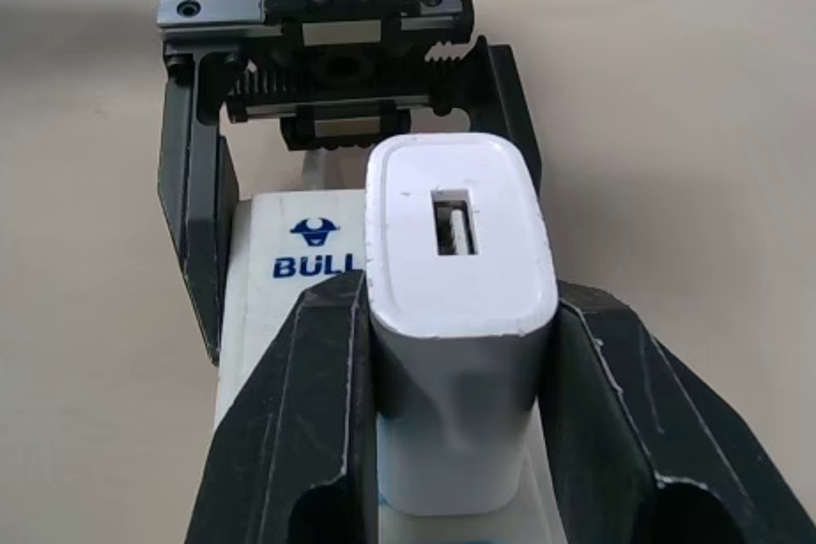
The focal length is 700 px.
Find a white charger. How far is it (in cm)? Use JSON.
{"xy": [461, 275], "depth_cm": 8.7}
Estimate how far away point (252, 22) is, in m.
0.168
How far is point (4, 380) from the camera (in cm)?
16.5
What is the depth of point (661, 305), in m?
0.178
